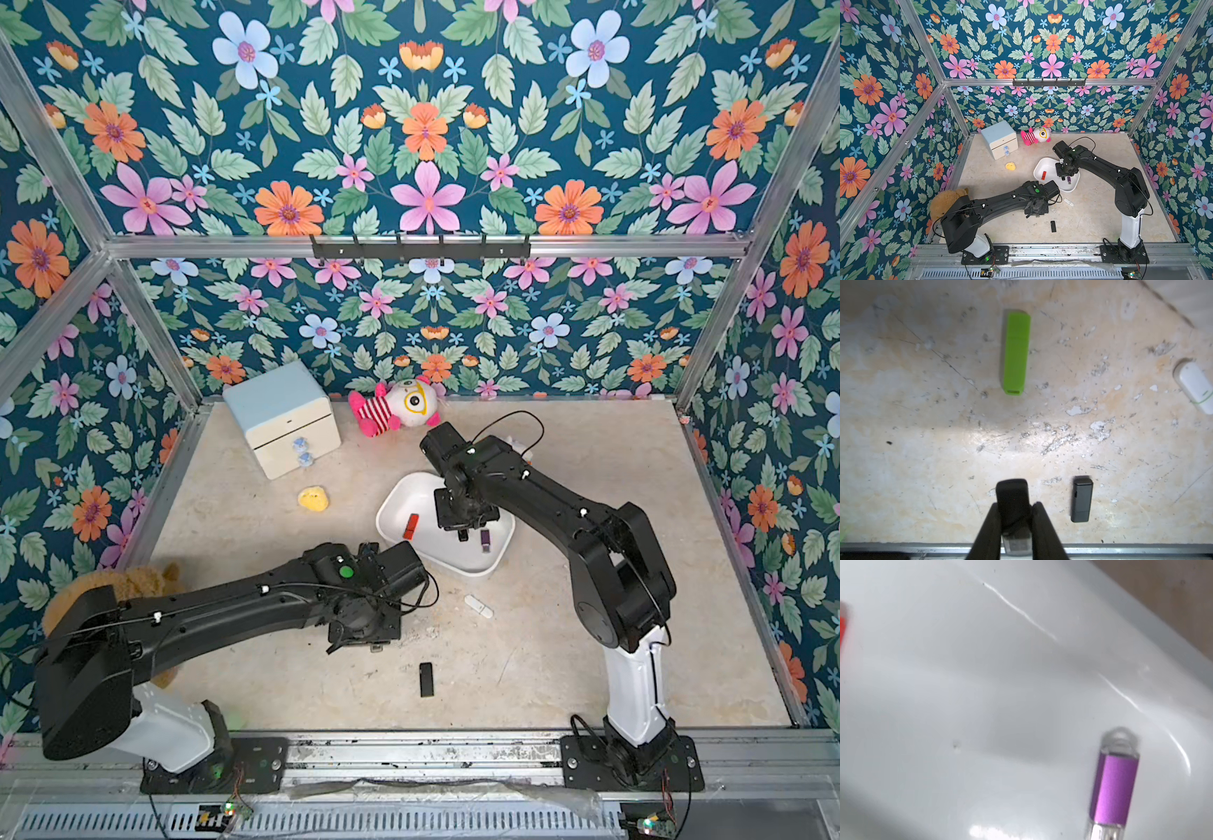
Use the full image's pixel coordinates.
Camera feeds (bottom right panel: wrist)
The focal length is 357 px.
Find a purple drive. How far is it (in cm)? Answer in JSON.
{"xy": [1113, 792], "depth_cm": 16.1}
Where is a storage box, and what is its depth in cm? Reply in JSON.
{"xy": [915, 580], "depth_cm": 15.3}
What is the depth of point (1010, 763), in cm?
16.7
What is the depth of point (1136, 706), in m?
0.160
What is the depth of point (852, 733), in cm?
16.7
